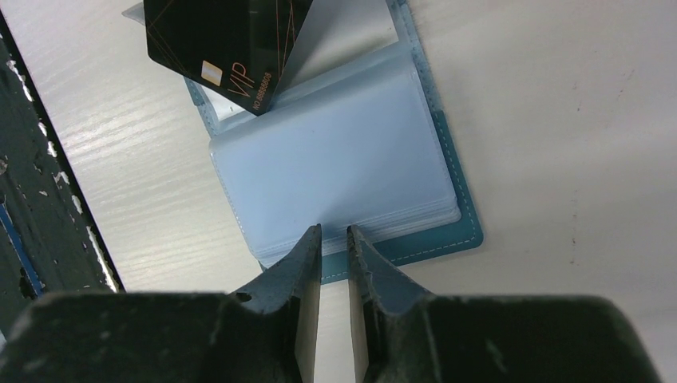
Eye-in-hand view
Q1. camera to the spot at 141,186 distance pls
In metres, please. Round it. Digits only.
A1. 0.19

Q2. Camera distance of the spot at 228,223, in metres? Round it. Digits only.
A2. 0.18

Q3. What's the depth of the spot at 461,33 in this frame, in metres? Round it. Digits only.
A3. 0.13

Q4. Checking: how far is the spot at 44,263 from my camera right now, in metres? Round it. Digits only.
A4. 0.22

